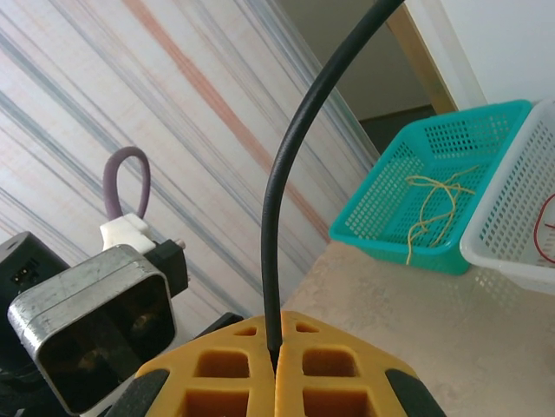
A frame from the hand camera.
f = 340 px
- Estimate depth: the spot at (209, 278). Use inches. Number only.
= 30.0
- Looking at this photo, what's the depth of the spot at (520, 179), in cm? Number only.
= 50.8
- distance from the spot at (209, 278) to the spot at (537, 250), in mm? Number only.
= 599
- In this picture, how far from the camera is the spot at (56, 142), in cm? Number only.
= 60.9
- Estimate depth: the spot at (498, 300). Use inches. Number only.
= 18.8
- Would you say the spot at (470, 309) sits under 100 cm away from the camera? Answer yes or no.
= yes
